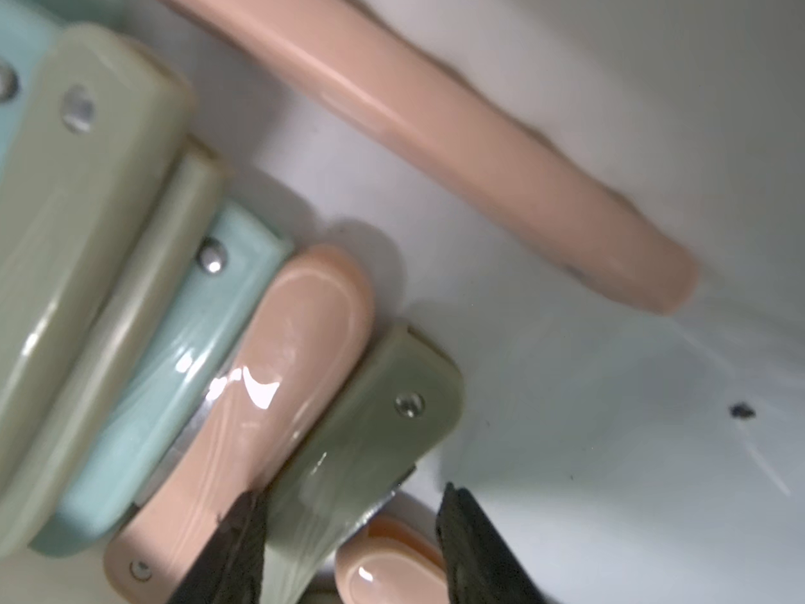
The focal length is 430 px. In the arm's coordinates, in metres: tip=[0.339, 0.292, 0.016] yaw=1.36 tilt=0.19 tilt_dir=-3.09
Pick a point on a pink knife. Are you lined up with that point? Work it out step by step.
Pink knife: at (292, 339)
Where the gripper would land: (347, 501)
Error right in the image ≈ -0.012 m
Error up in the image ≈ 0.037 m
Image right, in the arm's axes = (cos(yaw), sin(yaw)) = (cos(1.36), sin(1.36)) = (0.209, 0.978)
Image up, in the arm's axes = (-sin(yaw), cos(yaw)) = (-0.978, 0.209)
Move = error right * image right + error up * image up = -0.012 * (0.209, 0.978) + 0.037 * (-0.978, 0.209) = (-0.039, -0.004) m
Goal = tip + move = (0.339, 0.292) + (-0.039, -0.004) = (0.300, 0.288) m
Distance to move = sqrt((-0.039)^2 + (-0.004)^2) = 0.039 m
Lined up (within 0.02 m)? 0.039 >= 0.02, so no
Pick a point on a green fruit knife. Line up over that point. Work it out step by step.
Green fruit knife: at (359, 419)
Where the gripper would land: (347, 501)
Error right in the image ≈ 0.002 m
Error up in the image ≈ 0.020 m
Image right, in the arm's axes = (cos(yaw), sin(yaw)) = (cos(1.36), sin(1.36)) = (0.209, 0.978)
Image up, in the arm's axes = (-sin(yaw), cos(yaw)) = (-0.978, 0.209)
Move = error right * image right + error up * image up = 0.002 * (0.209, 0.978) + 0.020 * (-0.978, 0.209) = (-0.019, 0.006) m
Goal = tip + move = (0.339, 0.292) + (-0.019, 0.006) = (0.320, 0.298) m
Distance to move = sqrt((-0.019)^2 + 0.006^2) = 0.01992 m
Lined up to begin with (within 0.02 m)? 0.01992 < 0.02, so yes
